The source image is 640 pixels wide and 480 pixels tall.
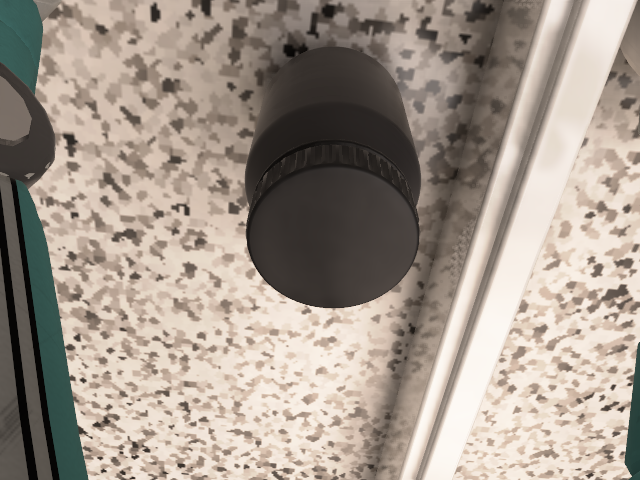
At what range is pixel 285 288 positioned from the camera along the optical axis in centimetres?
16.7

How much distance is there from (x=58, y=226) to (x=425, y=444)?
193 millimetres

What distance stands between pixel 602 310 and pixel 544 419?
0.078m

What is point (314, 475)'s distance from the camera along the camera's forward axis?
0.359 metres

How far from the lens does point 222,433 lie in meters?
0.339

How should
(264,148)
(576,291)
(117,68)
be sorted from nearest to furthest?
(264,148), (117,68), (576,291)

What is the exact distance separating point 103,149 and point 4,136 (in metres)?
0.194

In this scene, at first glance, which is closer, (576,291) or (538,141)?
(538,141)

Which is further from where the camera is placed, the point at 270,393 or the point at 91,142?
the point at 270,393

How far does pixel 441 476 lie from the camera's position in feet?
0.925

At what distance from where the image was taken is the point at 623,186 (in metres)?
0.249

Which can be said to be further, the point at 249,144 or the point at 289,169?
the point at 249,144

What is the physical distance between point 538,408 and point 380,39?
0.709 feet

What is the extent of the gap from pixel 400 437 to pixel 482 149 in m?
0.157

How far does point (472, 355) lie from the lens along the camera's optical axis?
0.784 feet

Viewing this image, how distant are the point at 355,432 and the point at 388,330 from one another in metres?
0.077

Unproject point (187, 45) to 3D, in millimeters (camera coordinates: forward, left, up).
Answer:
(220, 48, 71)

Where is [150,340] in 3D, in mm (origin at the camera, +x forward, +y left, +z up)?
(301, 84, -50)

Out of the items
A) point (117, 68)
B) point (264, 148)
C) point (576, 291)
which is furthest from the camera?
point (576, 291)

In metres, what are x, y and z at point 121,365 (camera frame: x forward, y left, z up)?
(0.311, 0.102, -0.065)

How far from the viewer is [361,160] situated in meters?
0.151

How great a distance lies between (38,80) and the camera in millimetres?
228

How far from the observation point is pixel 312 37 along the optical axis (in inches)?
8.58
